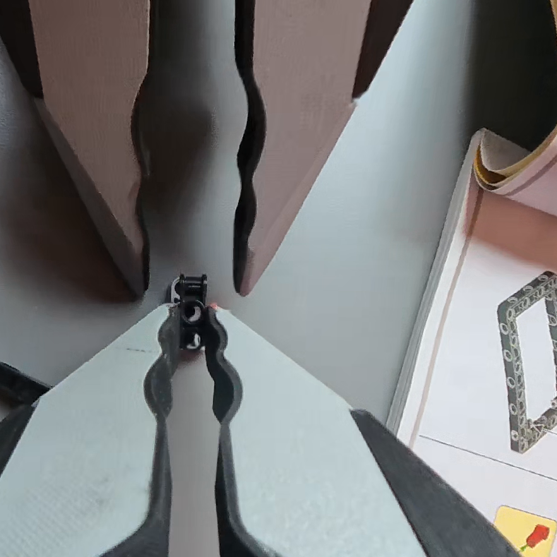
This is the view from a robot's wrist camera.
### Determine whether the spot at (367, 492) or the spot at (532, 334) is closer to the camera.
the spot at (367, 492)

### Does the spot at (131, 66) appear closer to the camera than the spot at (28, 489) in this picture?
no

### depth from camera for the spot at (45, 496)
Give it in centimeters. A rough figure will do.
~7 centimetres

### Guess how far the spot at (189, 29) is from the lens. Give it in centimeters. A rough figure will do.
~18 centimetres

### How far does the camera sit from the spot at (389, 417) in centimeters? A rough figure will do.
~19 centimetres

